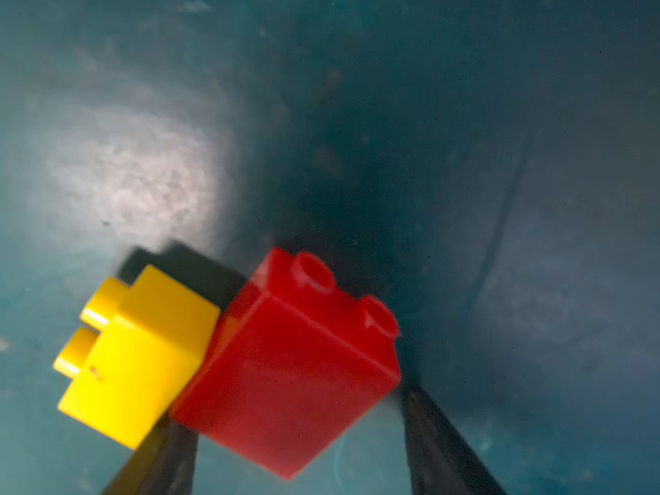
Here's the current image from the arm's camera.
Along the horizontal axis of the image, is the red lego at x=299, y=365 left or right of the yellow brick at x=132, y=368?
[1] right [2] left

1

Which vertical direction, in this photo, should the gripper move to put distance between itself and the red lego at x=299, y=365?
[1] up [2] down

2

To move away from the yellow brick at x=132, y=368, should the gripper go up or down in the image?
[1] down [2] up

1

